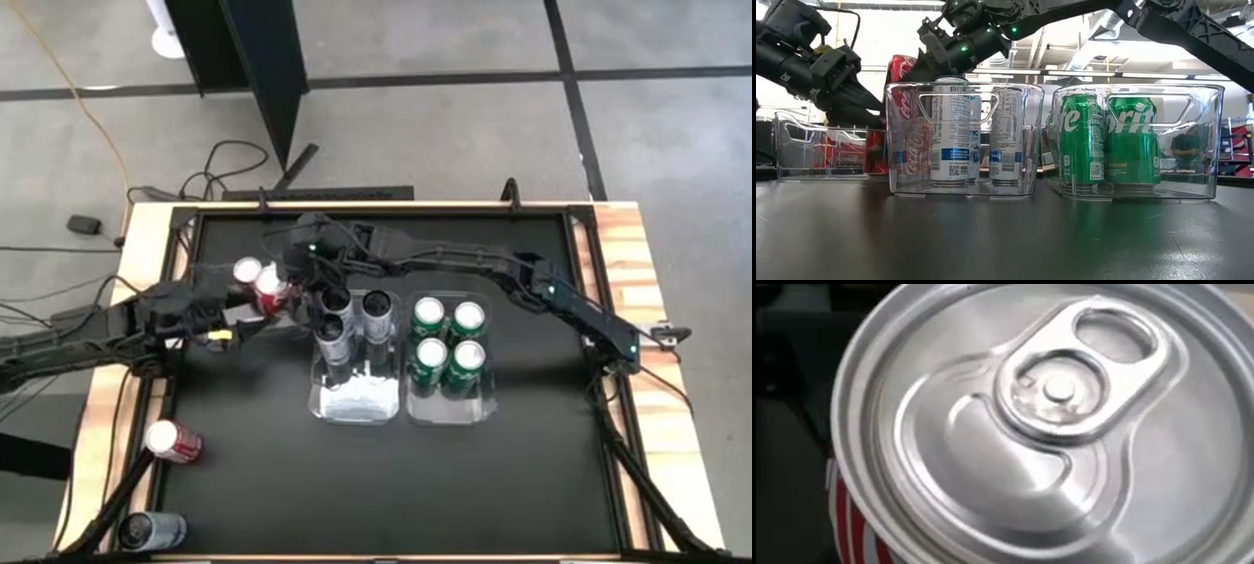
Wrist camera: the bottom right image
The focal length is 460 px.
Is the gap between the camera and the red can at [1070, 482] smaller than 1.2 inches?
no
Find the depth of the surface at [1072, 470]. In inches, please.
approximately 2.5 inches
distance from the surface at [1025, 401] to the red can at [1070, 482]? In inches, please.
approximately 0.5 inches
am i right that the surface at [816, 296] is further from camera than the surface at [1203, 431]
yes
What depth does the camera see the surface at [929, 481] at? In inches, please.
approximately 2.5 inches
